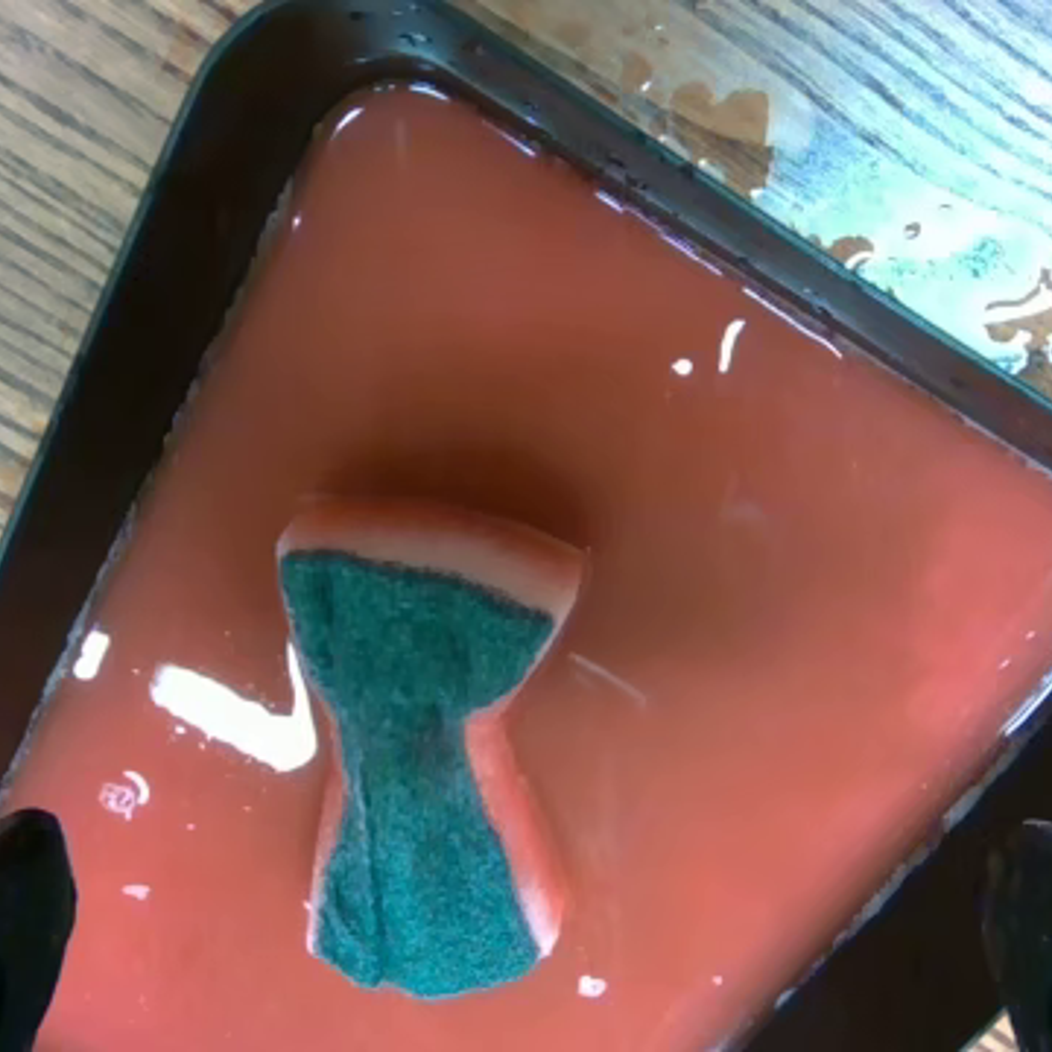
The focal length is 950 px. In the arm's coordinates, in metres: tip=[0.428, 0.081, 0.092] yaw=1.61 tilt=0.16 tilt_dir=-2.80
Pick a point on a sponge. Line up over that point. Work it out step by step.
Sponge: at (428, 588)
Where the gripper would land: (547, 607)
Gap right in the picture ≈ -0.020 m
Gap up in the picture ≈ 0.004 m
Picture right, in the arm's axes = (cos(yaw), sin(yaw)) = (cos(1.61), sin(1.61)) = (-0.039, 0.999)
Picture up, in the arm's axes = (-sin(yaw), cos(yaw)) = (-0.999, -0.039)
Move = gap right × picture right + gap up × picture up = -0.020 × (-0.039, 0.999) + 0.004 × (-0.999, -0.039) = (-0.003, -0.020) m
New position = tip + move = (0.428, 0.081) + (-0.003, -0.020) = (0.425, 0.061) m
Distance to move = √((-0.003)² + (-0.020)²) = 0.02022 m
Lined up to begin with (within 0.02 m)? 0.02022 ≥ 0.02, so no
